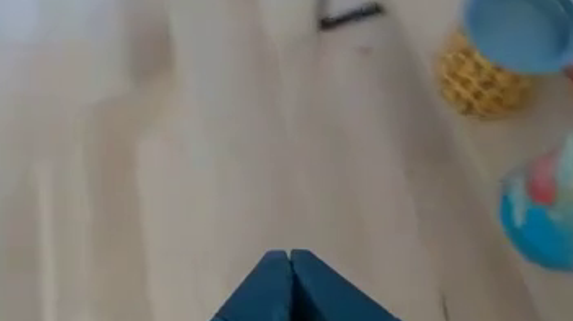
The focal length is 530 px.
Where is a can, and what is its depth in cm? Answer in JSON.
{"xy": [516, 39], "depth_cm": 27.9}
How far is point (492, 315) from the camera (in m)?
0.428
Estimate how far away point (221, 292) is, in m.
0.447
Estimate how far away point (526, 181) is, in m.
0.284
